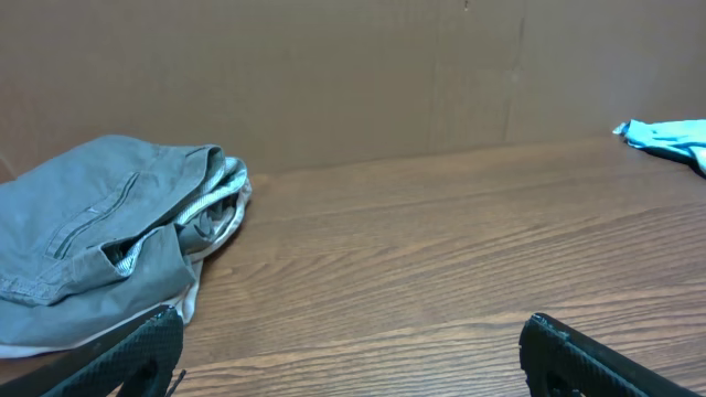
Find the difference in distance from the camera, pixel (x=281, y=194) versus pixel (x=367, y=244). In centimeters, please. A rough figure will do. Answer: 12 cm
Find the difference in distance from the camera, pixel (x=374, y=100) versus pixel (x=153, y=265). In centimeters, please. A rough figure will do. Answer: 29 cm
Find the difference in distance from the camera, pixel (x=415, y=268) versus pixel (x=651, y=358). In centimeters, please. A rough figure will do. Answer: 11 cm
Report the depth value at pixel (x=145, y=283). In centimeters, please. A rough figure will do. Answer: 28 cm
